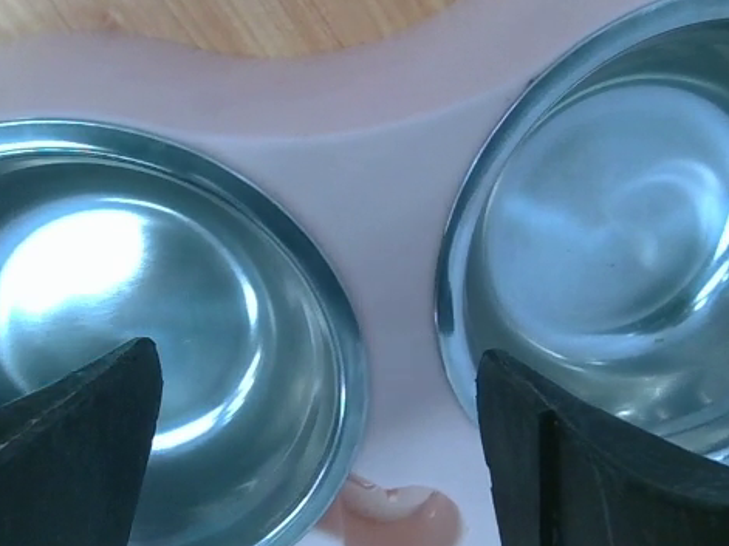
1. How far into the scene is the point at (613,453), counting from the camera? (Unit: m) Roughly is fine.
0.08 m
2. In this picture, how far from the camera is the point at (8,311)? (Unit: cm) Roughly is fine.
19 cm
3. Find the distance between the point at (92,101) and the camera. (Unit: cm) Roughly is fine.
14 cm
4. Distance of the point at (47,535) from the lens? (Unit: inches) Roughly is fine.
4 in
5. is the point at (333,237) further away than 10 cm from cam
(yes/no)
yes
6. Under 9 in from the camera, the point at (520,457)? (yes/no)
yes
